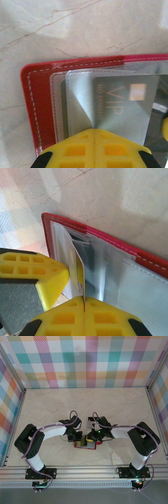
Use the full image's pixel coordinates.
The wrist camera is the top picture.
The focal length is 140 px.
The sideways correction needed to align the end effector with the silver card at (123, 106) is 19 mm to the right.
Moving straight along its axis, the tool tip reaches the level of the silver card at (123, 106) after 7 mm.
